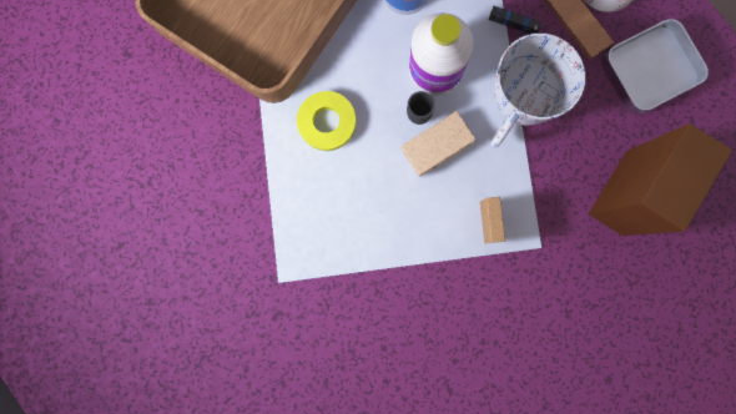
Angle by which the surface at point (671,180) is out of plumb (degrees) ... 90
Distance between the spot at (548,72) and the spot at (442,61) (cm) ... 18.5
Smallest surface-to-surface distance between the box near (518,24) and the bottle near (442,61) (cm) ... 5.7
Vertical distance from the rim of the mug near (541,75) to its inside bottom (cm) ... 8.0
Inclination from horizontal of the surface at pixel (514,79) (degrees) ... 0
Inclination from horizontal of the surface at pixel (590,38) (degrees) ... 0
